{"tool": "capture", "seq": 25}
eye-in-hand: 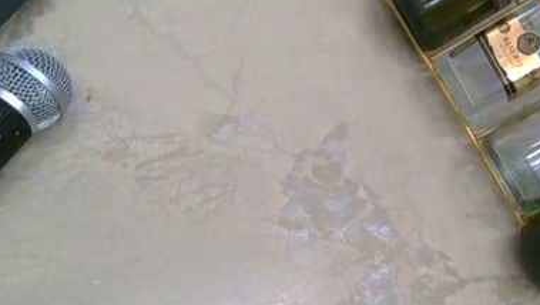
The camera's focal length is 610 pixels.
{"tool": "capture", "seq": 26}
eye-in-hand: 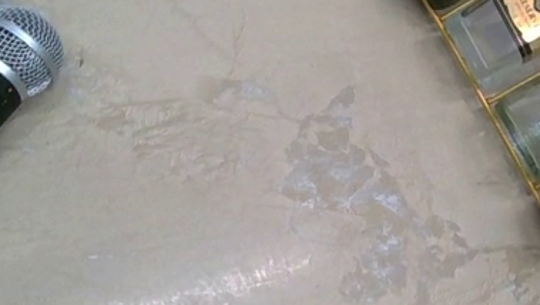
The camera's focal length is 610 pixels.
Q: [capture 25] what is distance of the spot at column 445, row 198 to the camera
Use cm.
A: 52.3 cm
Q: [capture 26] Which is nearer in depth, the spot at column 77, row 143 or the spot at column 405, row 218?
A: the spot at column 77, row 143
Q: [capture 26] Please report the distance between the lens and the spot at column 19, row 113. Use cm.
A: 38.9 cm
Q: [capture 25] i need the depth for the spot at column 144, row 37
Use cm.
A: 48.1 cm
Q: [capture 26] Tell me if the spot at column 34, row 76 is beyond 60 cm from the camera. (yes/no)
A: no
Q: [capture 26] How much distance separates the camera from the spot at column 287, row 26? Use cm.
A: 49.5 cm
